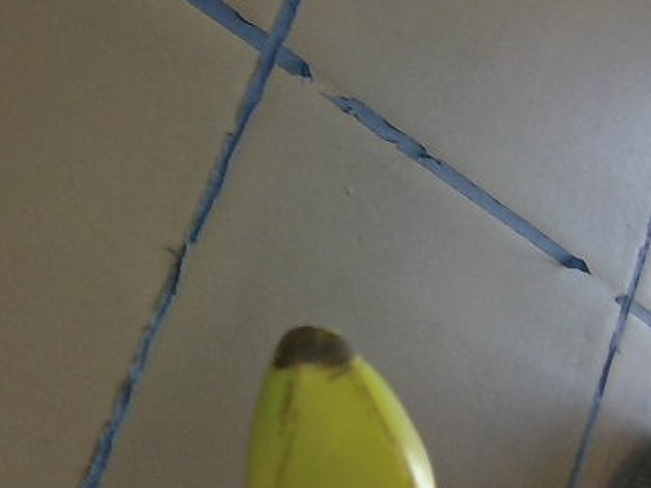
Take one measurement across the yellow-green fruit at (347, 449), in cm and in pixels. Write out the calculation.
True size: about 2.8 cm
Edge pixels: (250, 449), (423, 449)
Apparent size = 423 - 250 = 173 px
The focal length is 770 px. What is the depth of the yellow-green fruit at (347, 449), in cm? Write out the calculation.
Distance = focal length * true size / apparent size = 770 * 2.8 / 173 = 12.5 cm
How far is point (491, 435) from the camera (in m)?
0.52
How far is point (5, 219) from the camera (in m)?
0.31
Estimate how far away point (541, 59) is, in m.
0.52
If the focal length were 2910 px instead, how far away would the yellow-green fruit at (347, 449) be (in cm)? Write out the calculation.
Distance = focal length * true size / apparent size = 2910 * 2.8 / 173 = 47.1 cm
